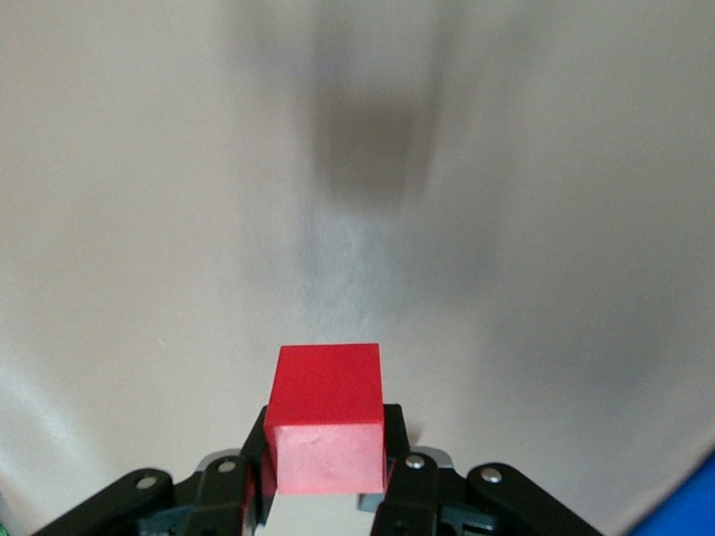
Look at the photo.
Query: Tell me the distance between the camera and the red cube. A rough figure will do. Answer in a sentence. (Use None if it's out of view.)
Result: In camera coordinates, the red cube has a depth of 5 inches.
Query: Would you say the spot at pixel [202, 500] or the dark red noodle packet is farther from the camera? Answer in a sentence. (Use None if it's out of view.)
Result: None
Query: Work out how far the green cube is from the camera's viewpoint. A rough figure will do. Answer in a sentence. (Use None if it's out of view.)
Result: None
